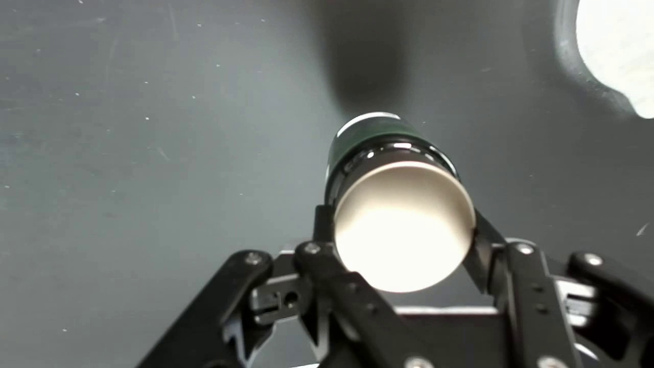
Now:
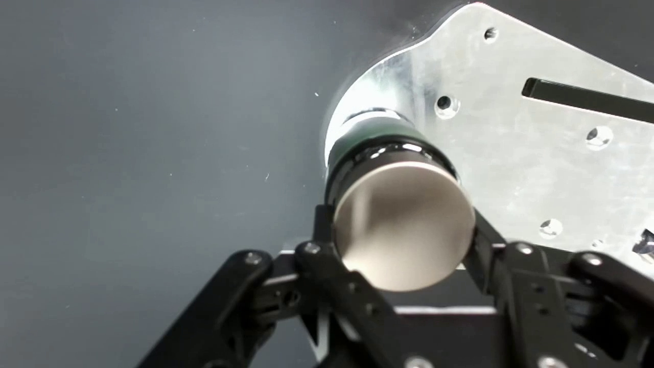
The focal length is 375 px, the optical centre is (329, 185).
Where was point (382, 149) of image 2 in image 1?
moved
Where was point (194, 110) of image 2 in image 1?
[433, 50]
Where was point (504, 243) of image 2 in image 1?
on the gripper
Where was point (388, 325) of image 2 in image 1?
on the gripper
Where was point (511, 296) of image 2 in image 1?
on the gripper
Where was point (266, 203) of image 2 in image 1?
[510, 109]
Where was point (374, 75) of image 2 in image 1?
out of view
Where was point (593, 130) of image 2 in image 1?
out of view
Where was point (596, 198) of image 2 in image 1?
out of view
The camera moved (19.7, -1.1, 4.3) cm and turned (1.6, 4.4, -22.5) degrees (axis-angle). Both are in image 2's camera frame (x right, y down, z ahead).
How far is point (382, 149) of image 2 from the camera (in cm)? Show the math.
Match in image 1: it moved, so can't triangulate
Depth by eye ≈ 16.2 cm
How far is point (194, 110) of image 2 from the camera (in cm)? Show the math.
Match in image 1: (433, 50)
Lens distortion: small
With the camera's turn undone = (433, 50) rotated by (-1.6, -4.4, 22.5) degrees = (443, 107)
Parallax in x = 443 - 194 = 249 px
Pixels from centre = 443 - 329 = 114 px
Depth = (focal length × move right - pixels from centre × move ahead) / parallax = (375 × 19.7 - 114 × 4.3) / 249 = (7387.5 - 490.2) / 249 = 6897.3 / 249 = 27.7 cm
